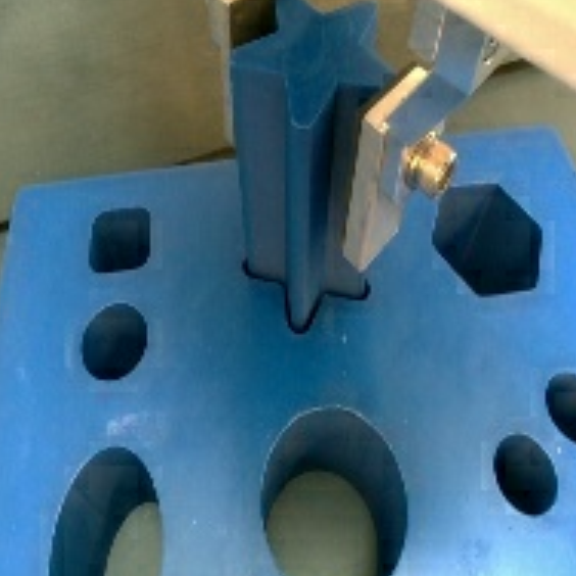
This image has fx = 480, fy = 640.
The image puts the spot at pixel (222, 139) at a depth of 26.1 centimetres.
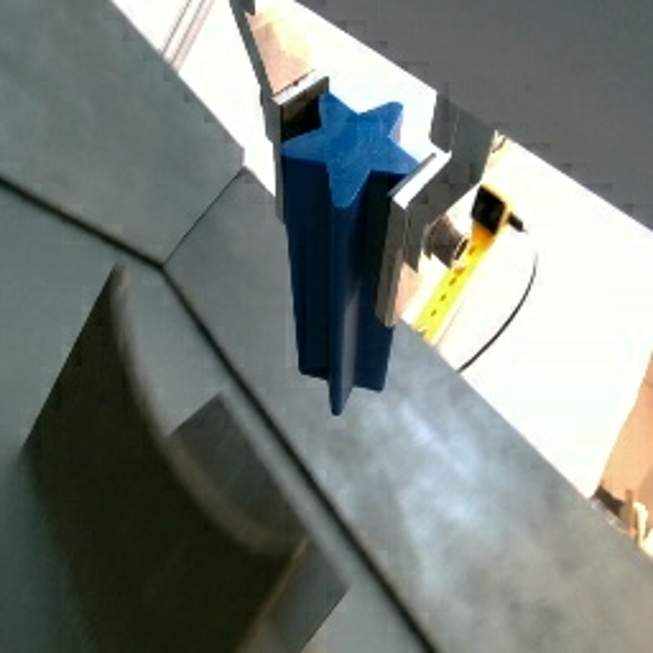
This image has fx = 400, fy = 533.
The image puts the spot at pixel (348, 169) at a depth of 11.6 centimetres.
